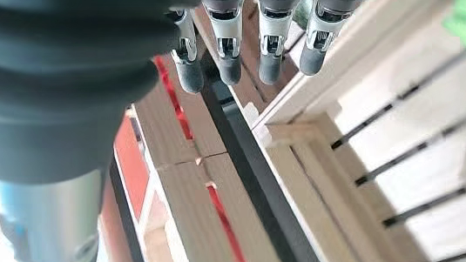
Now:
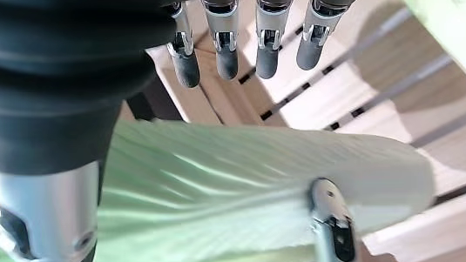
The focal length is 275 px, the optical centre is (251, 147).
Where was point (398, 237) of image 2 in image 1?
out of view
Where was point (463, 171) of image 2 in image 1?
out of view
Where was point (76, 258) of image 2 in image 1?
on the gripper
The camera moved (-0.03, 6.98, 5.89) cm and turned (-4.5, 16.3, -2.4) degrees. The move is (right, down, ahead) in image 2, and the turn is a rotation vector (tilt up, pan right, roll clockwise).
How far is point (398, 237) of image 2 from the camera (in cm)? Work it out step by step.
Match in image 1: out of view, so can't triangulate
Depth: about 45.2 cm
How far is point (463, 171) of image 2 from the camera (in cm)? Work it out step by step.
Match in image 1: out of view, so can't triangulate
Depth: about 40.0 cm
